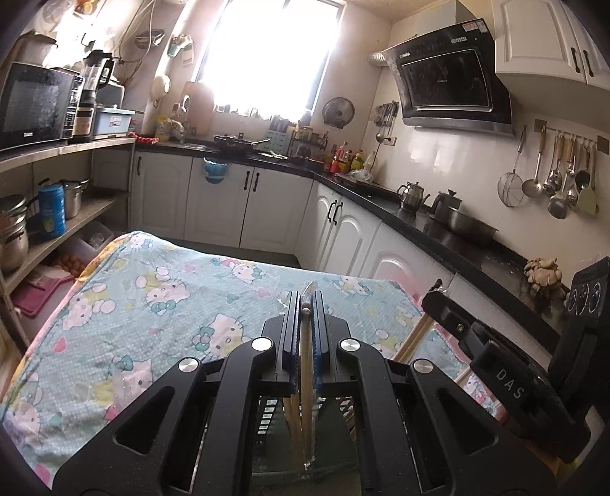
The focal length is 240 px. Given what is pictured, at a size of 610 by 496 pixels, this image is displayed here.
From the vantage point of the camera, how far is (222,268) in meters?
0.505

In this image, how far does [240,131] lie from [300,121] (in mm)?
533

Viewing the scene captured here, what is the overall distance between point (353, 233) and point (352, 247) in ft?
0.216

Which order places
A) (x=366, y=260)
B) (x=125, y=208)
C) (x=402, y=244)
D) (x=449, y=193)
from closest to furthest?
(x=402, y=244)
(x=366, y=260)
(x=449, y=193)
(x=125, y=208)

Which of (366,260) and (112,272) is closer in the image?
(112,272)

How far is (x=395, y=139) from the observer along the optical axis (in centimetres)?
163.4

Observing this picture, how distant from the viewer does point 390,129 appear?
167.7 cm

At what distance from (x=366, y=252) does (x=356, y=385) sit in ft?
2.951

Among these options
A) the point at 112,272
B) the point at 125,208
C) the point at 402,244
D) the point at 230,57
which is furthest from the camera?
the point at 230,57

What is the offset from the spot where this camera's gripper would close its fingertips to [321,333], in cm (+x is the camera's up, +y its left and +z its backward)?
(0.1, -0.7, 4.6)

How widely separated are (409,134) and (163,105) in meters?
1.999

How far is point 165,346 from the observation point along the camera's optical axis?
0.880 feet

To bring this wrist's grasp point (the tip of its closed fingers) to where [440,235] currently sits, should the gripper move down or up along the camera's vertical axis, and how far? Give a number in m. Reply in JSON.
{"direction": "up", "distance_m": 0.061}

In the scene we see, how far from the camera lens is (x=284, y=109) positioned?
1.889m

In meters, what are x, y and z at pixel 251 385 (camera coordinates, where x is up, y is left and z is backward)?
(-0.043, 0.016, -0.060)

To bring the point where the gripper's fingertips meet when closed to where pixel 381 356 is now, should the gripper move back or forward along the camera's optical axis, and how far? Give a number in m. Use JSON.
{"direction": "back", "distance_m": 0.060}

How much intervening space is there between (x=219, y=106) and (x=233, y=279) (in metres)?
1.850

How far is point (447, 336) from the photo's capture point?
50.2 centimetres

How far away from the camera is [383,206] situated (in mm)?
911

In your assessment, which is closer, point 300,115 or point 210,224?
point 210,224

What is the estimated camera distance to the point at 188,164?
4.285 feet

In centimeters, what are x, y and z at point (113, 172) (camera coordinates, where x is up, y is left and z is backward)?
(47.6, 128.6, -113.5)

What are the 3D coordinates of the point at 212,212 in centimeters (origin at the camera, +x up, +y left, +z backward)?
(20.7, 62.0, -148.7)

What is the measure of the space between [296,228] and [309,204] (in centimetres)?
20.3

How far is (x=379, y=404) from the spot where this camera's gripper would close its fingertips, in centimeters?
8.3

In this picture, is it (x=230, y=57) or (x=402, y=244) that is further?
(x=230, y=57)

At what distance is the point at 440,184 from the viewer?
1187mm
